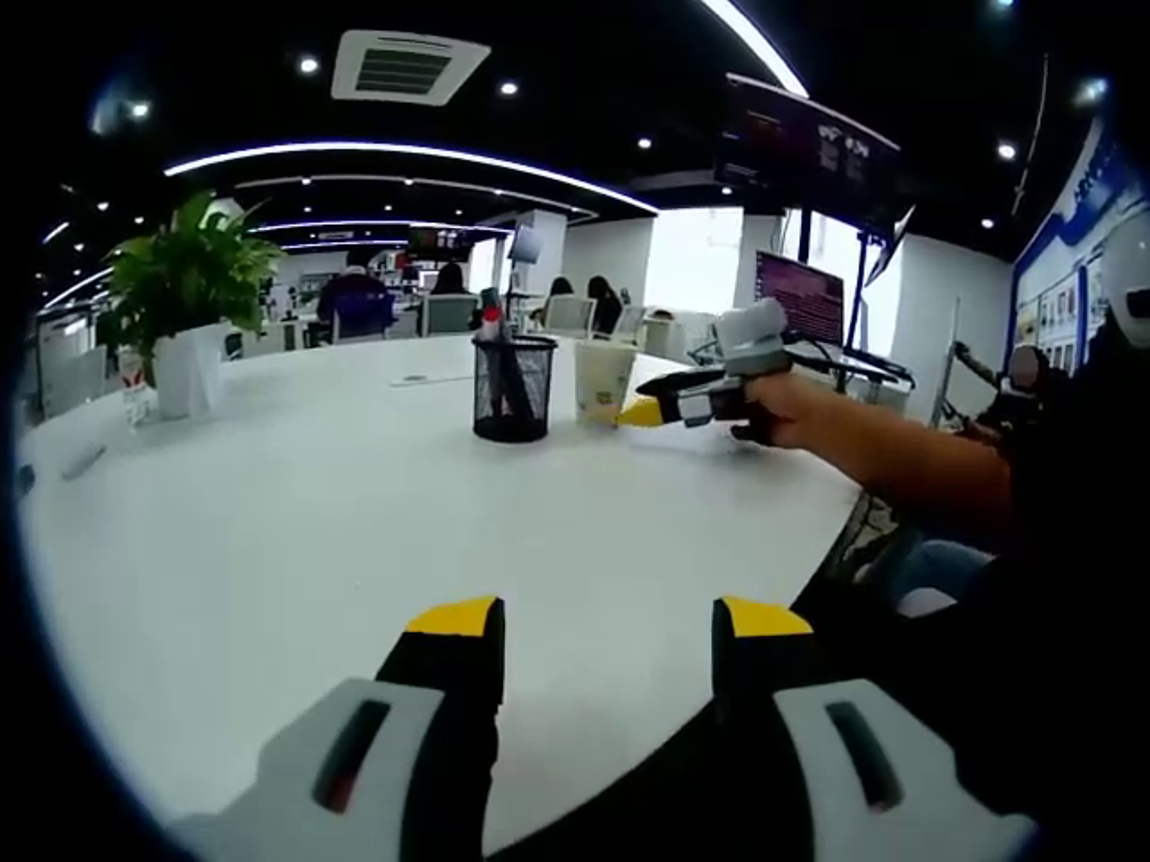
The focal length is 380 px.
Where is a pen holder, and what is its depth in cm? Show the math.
Position in the image: (513, 369)
Opposite edges: (513, 442), (515, 336)
Size in the image = sqrt((515 - 513)^2 + (442 - 336)^2) = 106 px
Physical size ≈ 10.4 cm
Distance = focal length * physical size / size in the image = 380 * 10.4 / 106 = 37.3 cm
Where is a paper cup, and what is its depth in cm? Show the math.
Position in the image: (604, 363)
Opposite edges: (606, 342), (606, 422)
Size in the image = 422 - 342 = 80 px
Physical size ≈ 9.3 cm
Distance = focal length * physical size / size in the image = 380 * 9.3 / 80 = 44.2 cm
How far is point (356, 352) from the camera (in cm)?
79.9
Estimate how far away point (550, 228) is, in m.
6.013
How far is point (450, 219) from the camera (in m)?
5.845
